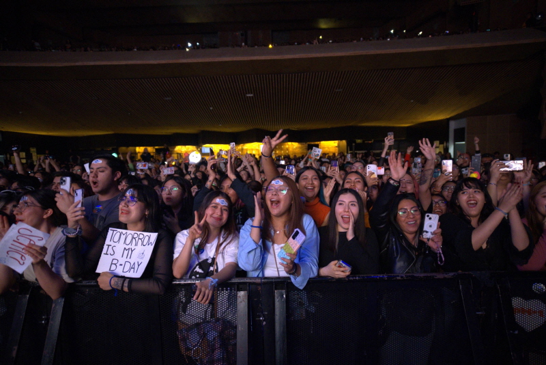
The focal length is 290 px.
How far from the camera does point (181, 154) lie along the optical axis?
2469 cm

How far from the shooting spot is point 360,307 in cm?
170

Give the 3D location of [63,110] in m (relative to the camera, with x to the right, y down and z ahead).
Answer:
(-12.13, -4.16, 16.94)

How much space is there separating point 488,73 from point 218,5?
15.6 metres

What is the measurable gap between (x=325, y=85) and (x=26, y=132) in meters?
21.7

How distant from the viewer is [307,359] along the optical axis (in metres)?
1.72

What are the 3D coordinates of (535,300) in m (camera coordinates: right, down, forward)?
(1.53, 0.69, 1.71)

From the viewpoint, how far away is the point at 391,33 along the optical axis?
54.9 ft

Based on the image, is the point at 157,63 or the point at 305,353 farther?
the point at 157,63

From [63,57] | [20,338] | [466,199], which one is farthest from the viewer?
[63,57]

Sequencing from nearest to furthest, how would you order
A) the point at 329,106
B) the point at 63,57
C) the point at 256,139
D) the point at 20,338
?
1. the point at 20,338
2. the point at 63,57
3. the point at 329,106
4. the point at 256,139

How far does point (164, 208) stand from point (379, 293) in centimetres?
199

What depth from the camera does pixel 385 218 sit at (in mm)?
2297

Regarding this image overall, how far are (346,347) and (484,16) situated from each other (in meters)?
19.8

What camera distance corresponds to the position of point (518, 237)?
6.44 feet

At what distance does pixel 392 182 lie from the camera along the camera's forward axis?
2301mm

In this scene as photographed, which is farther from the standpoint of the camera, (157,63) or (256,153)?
(256,153)

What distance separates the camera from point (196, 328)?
1.71 m

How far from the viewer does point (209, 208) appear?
208 centimetres

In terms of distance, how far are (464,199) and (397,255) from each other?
75 centimetres

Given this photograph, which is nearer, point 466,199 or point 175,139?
point 466,199

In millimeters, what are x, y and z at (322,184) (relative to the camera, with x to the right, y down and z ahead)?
(630, 30, 3730)

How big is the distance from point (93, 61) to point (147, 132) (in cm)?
992
